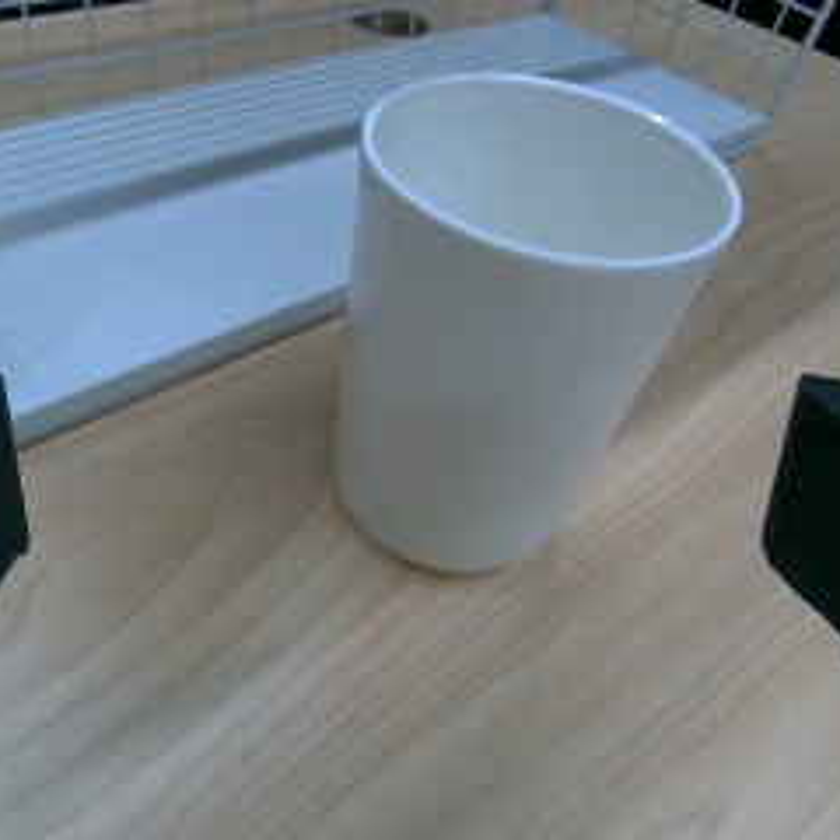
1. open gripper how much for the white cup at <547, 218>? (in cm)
6.5
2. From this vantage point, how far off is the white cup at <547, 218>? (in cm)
18.7
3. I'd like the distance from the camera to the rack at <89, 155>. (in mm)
292
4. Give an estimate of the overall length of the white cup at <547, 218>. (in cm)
11.5
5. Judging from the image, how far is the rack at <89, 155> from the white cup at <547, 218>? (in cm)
18.9
